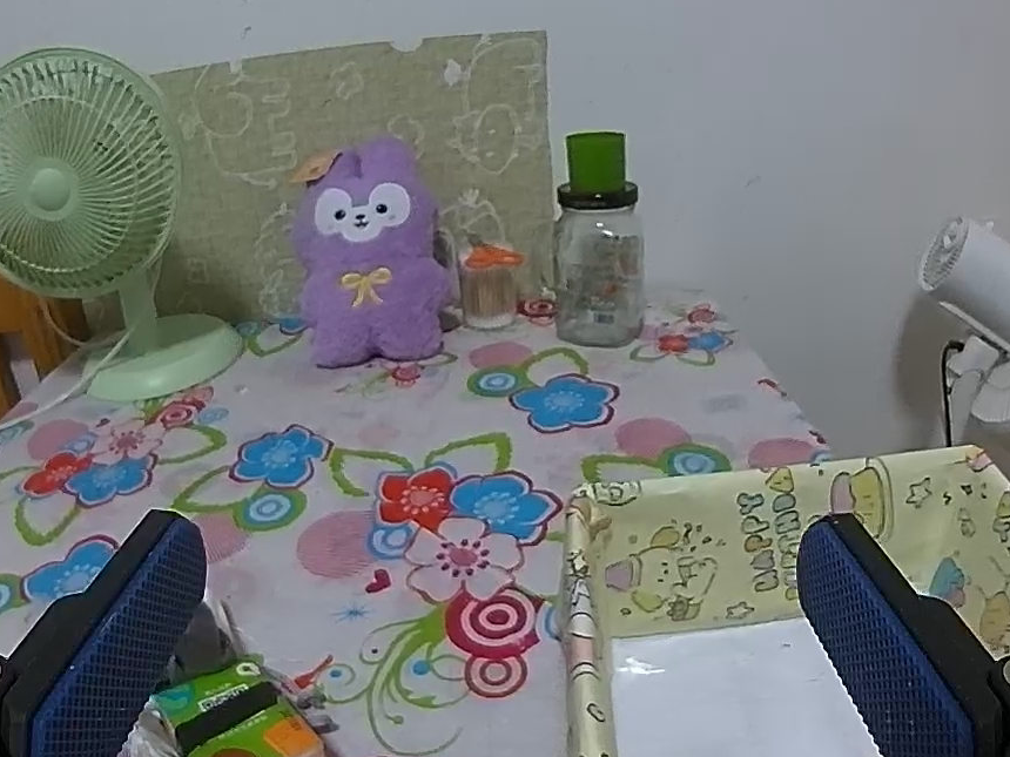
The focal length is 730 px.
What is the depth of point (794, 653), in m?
0.291
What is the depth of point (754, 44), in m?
0.697
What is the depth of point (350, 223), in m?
0.652
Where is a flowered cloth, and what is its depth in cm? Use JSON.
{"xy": [377, 513], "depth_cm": 44.0}
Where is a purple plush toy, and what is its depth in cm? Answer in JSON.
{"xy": [377, 290], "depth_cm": 63.6}
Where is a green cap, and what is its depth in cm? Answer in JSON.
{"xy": [599, 153], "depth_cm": 60.2}
